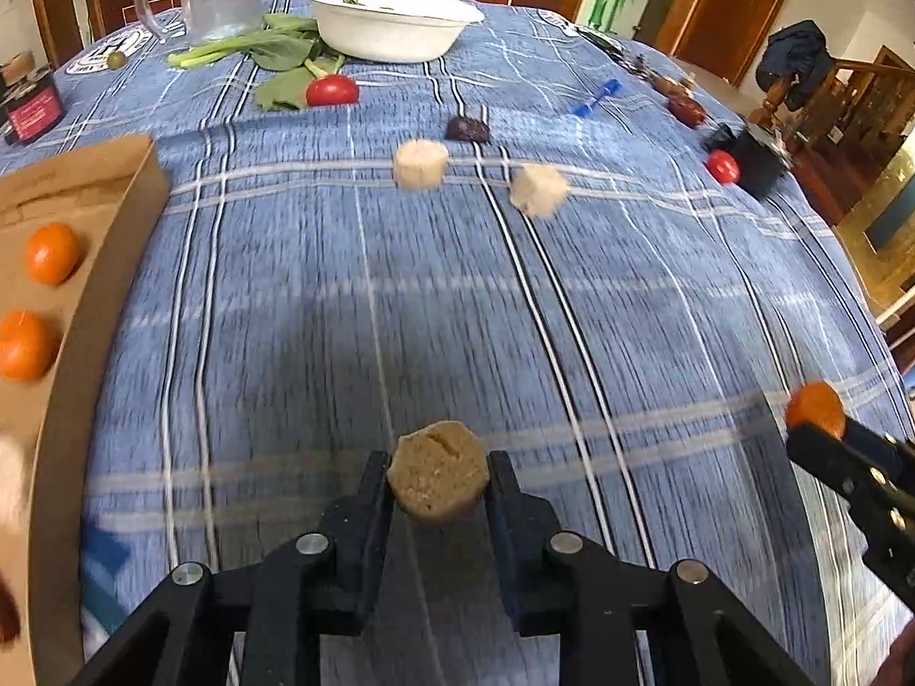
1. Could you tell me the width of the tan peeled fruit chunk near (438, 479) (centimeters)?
2.5 cm
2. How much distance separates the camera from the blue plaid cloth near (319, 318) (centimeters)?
15.9 cm
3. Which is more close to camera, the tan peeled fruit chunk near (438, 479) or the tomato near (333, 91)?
The tan peeled fruit chunk
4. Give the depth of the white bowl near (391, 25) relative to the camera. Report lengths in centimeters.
23.3 cm
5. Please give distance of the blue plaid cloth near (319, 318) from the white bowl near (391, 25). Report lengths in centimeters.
23.5 cm
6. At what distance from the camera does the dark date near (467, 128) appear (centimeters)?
22.1 cm
